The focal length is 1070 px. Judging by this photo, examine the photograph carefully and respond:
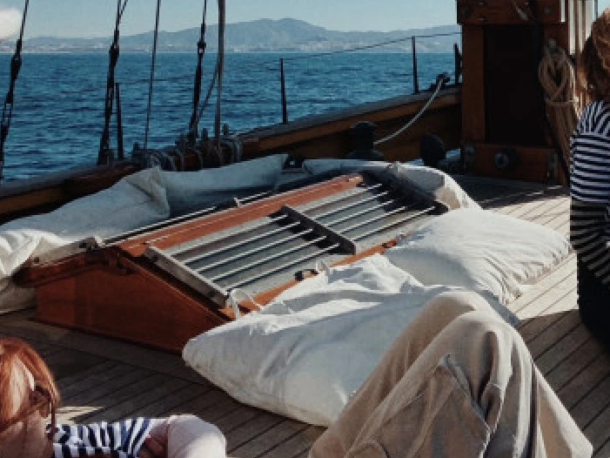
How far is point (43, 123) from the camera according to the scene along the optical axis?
37967 millimetres

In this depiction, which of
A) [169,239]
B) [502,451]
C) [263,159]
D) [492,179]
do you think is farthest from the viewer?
[492,179]

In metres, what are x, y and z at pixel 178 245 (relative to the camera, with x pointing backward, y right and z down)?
(-3.36, -0.39, 0.05)

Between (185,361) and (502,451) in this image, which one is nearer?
(502,451)

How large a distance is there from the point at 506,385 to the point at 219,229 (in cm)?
216

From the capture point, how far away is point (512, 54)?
585 centimetres

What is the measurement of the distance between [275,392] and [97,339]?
92 cm

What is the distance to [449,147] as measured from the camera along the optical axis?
695 centimetres

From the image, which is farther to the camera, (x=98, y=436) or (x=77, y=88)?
(x=77, y=88)

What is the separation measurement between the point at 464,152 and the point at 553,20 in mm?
941

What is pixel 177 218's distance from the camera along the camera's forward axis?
3.70 metres

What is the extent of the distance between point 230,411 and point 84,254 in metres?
0.81

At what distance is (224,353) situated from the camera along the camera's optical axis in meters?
2.83

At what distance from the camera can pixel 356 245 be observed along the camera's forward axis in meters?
3.72

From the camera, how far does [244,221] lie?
3.67 metres

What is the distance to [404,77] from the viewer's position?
209ft

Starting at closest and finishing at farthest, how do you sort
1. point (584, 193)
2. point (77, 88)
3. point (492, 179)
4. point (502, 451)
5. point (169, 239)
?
point (502, 451)
point (584, 193)
point (169, 239)
point (492, 179)
point (77, 88)

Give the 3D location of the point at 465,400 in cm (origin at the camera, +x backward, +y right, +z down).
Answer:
(-144, 22, 23)

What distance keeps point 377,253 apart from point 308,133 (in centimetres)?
211

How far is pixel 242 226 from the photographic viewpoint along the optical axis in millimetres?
3625

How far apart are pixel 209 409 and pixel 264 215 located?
1.09 meters

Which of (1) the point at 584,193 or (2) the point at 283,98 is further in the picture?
(2) the point at 283,98

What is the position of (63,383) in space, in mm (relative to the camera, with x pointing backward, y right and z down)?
(-3041, -673, 432)
